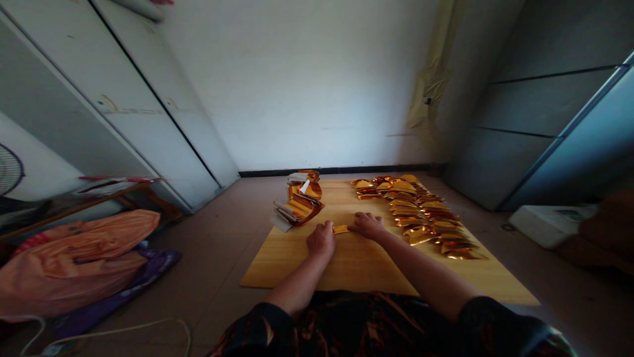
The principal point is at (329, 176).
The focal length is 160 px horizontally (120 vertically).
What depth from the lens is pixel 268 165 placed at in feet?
6.462

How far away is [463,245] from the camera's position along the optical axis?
407mm

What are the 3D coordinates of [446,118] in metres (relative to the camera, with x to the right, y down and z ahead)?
(1.055, -0.691, 1.403)

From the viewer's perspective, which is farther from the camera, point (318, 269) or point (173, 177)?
point (173, 177)

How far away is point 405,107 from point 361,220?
1596mm

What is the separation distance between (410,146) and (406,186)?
133.5cm

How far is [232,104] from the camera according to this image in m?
1.537

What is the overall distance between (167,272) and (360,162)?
1934 mm

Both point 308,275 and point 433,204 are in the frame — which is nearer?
point 308,275

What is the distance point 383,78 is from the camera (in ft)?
4.608

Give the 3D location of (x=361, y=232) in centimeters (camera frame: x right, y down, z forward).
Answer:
(8.7, 19.9, 41.9)

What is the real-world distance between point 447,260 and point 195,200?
1853 mm

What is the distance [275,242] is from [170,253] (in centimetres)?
102.8

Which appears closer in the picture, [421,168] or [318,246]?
[318,246]

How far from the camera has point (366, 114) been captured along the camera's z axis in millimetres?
1584

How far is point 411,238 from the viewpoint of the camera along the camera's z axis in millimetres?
440

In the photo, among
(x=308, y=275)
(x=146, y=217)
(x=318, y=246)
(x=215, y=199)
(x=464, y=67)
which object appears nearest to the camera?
(x=308, y=275)

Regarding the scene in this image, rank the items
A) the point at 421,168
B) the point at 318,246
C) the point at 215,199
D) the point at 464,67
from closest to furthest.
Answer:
the point at 318,246 → the point at 464,67 → the point at 215,199 → the point at 421,168

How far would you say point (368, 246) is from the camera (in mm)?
430

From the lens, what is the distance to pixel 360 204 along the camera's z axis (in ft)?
1.965

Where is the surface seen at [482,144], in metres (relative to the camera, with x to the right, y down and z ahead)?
(1.160, -0.324, 1.177)

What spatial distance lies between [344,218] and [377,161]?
151.6 centimetres

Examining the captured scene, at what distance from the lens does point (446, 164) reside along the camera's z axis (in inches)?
64.78
